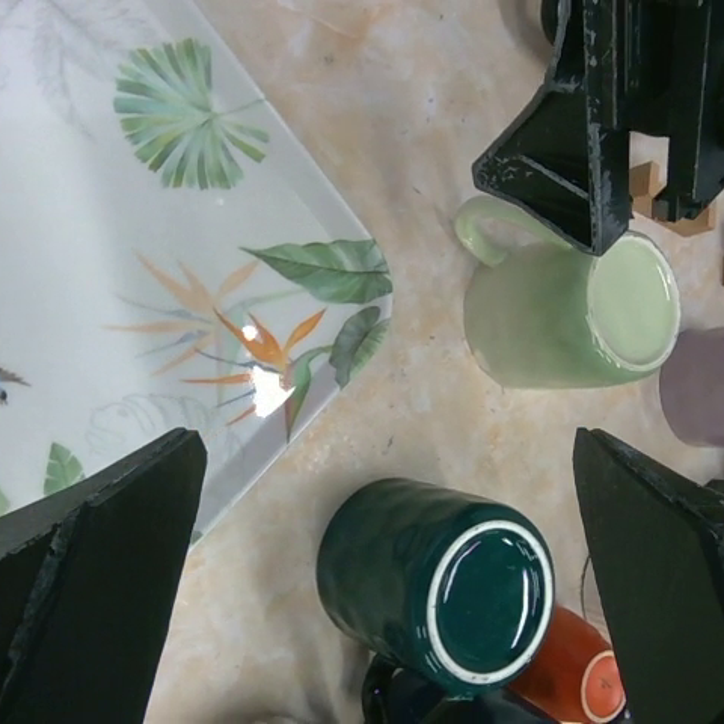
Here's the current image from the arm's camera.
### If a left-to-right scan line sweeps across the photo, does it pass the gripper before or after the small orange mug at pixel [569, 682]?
before

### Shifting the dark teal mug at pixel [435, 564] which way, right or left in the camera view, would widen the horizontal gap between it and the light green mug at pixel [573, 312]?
left

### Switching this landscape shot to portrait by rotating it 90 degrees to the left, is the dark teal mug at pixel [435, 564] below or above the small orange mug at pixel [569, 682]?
below

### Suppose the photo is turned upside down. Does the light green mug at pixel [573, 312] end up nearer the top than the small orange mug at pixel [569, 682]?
no

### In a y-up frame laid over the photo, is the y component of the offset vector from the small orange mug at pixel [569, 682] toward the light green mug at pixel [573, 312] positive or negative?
positive

